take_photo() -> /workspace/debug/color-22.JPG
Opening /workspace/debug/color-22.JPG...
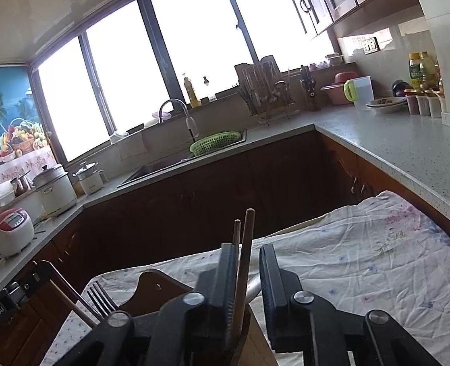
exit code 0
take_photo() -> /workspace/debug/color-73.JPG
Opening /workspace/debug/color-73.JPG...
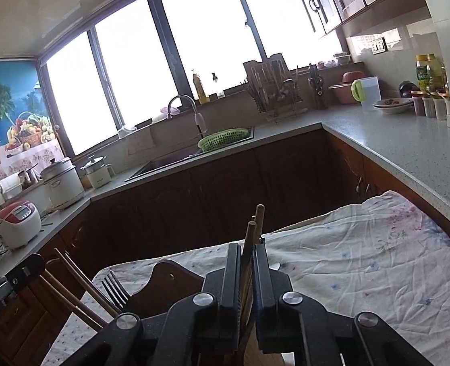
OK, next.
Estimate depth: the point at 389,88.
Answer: Approx. 1.19 m
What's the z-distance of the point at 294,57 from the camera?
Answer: Approx. 1.66 m
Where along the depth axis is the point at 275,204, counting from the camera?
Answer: Approx. 1.29 m
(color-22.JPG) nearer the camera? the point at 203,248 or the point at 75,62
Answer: The point at 203,248
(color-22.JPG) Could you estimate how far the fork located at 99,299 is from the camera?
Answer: Approx. 0.21 m
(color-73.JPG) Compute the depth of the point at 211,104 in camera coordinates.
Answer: Approx. 1.65 m
